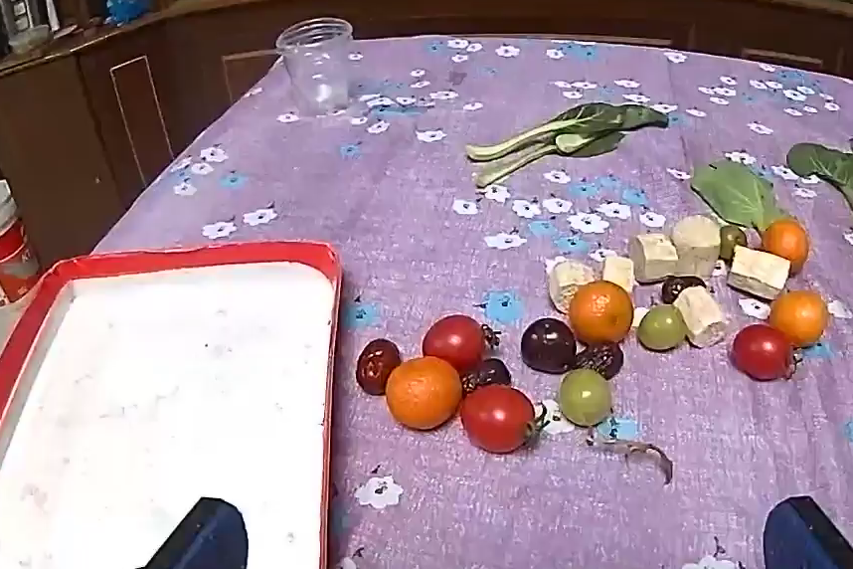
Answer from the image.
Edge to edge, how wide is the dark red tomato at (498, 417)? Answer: 32 millimetres.
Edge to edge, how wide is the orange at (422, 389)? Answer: 35 millimetres.
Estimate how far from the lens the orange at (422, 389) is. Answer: 282 millimetres.
